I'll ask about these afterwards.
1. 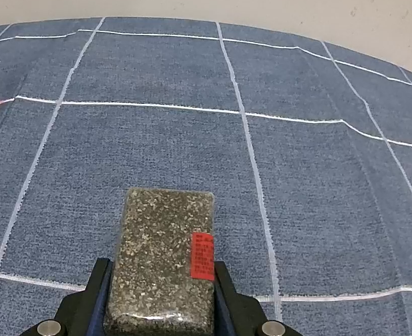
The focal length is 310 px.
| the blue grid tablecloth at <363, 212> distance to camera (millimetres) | 165 |
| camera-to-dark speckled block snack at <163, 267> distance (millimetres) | 99 |
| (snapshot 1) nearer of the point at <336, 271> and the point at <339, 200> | point at <336, 271> |
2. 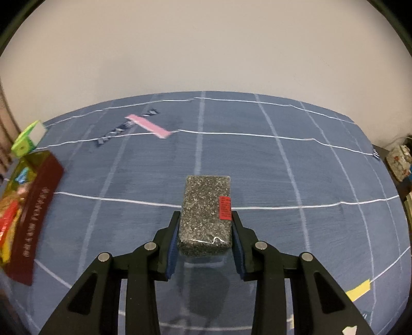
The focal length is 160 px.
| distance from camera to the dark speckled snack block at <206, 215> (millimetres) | 102 |
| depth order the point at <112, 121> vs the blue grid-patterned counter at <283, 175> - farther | point at <112, 121> |
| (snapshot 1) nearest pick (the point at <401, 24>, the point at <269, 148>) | point at <269, 148> |
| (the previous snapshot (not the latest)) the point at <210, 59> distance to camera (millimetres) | 257 |
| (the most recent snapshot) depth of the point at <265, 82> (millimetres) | 313 |
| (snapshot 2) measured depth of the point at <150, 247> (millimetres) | 74 |
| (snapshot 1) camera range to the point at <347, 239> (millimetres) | 151 |
